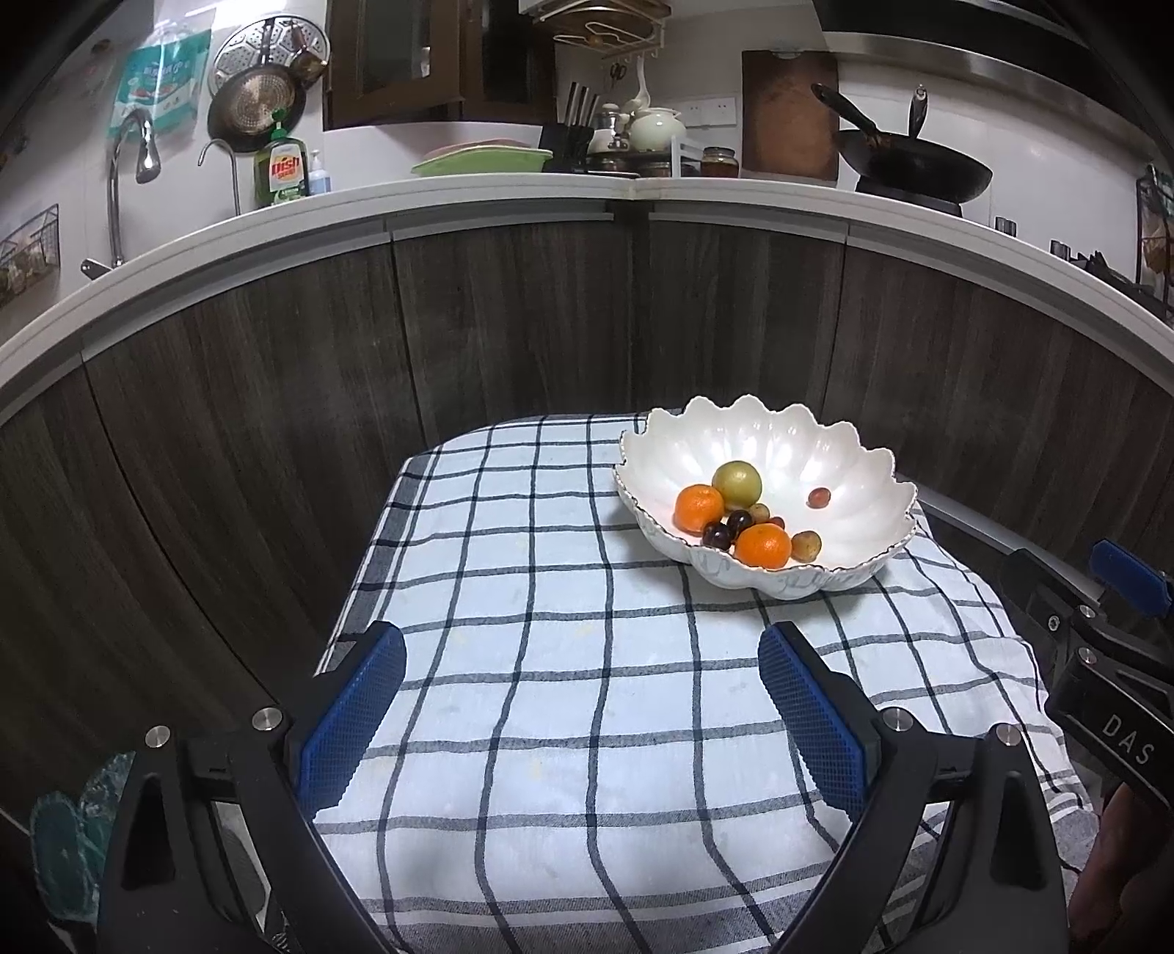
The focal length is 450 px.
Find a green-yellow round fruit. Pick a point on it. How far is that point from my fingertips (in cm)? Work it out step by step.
Where the fingertips would meet: pixel (578, 616), depth ≈ 13.1 cm
Green-yellow round fruit: pixel (737, 481), depth ≈ 39.4 cm
Ahead = object depth − fingertip depth = 39.4 − 13.1 = 26.3 cm
Right of the fingertips ≈ 14.5 cm
Down from the fingertips ≈ -5.1 cm
Straight-line distance = √(ahead² + right² + down²) = √(26.3² + 14.5² + (-5.1)²) = 30.5 cm
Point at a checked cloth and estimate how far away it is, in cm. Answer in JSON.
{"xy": [557, 624], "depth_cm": 32.7}
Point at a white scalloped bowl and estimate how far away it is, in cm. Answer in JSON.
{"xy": [837, 478], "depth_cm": 42.7}
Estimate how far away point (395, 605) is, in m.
0.340
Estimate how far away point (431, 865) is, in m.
0.175
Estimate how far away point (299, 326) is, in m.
0.413
